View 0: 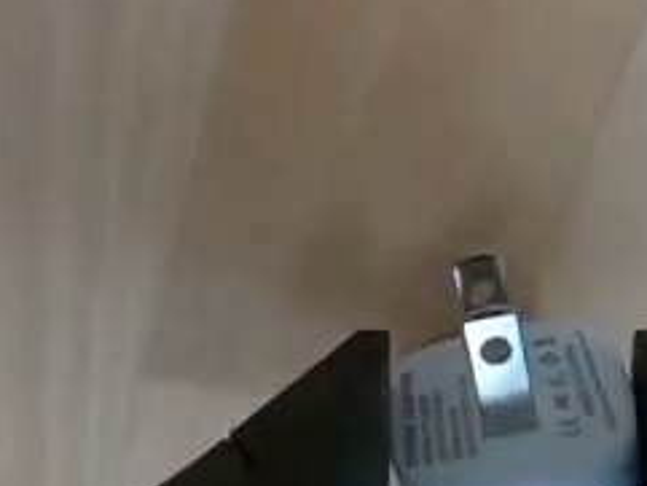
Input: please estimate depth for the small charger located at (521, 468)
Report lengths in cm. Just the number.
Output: 8.6
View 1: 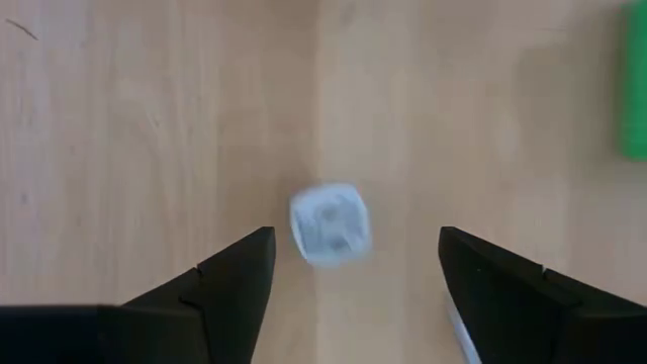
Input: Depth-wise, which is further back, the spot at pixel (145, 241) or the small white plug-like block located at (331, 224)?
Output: spot at pixel (145, 241)
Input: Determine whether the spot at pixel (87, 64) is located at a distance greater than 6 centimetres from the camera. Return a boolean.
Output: true
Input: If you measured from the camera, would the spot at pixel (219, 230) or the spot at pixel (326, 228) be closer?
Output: spot at pixel (326, 228)
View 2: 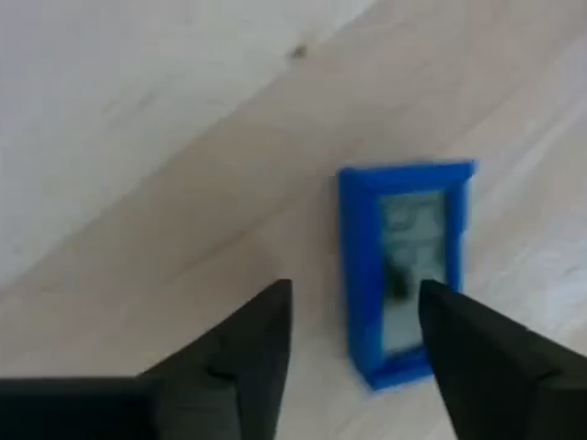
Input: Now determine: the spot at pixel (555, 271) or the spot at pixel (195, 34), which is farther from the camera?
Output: spot at pixel (555, 271)
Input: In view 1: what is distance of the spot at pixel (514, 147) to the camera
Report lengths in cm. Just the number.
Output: 16.5
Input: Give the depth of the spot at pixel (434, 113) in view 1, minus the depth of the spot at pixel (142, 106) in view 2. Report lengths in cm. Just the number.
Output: 6.3
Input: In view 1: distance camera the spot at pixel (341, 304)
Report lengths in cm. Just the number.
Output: 15.6
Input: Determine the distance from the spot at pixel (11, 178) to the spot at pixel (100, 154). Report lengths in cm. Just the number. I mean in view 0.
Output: 0.9
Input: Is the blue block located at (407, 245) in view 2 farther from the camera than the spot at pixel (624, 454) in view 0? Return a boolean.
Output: true
